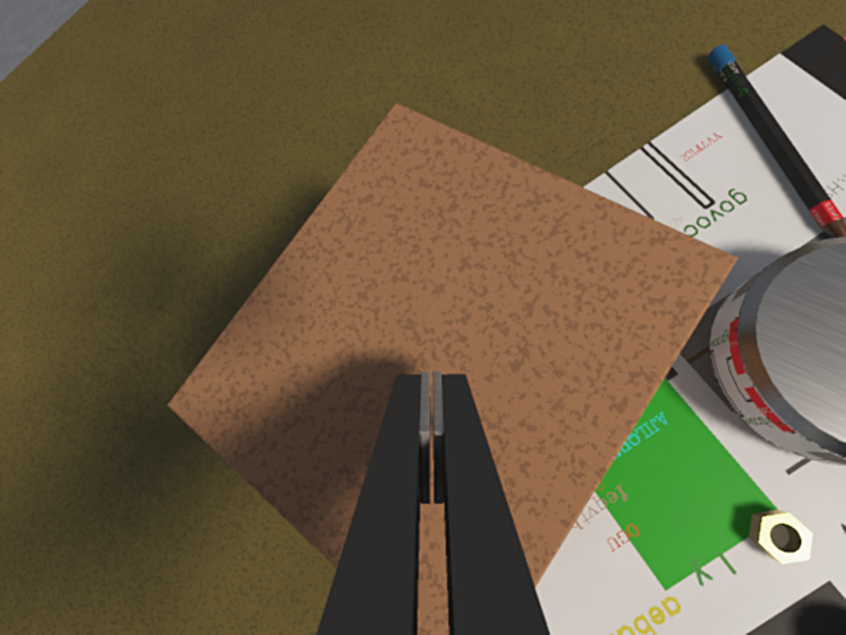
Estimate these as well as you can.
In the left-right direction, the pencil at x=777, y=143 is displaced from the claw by 16 centimeters to the right.
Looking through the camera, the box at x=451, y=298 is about 12 centimeters away.
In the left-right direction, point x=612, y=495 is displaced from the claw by 8 centimeters to the right.
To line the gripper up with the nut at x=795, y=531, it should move 14 centimeters to the right and 8 centimeters down.
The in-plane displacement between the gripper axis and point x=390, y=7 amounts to 3 centimeters to the left and 13 centimeters up.
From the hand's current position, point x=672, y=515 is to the right.
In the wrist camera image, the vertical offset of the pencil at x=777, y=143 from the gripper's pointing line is 5 centimeters up.
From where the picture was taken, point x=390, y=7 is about 29 centimeters away.
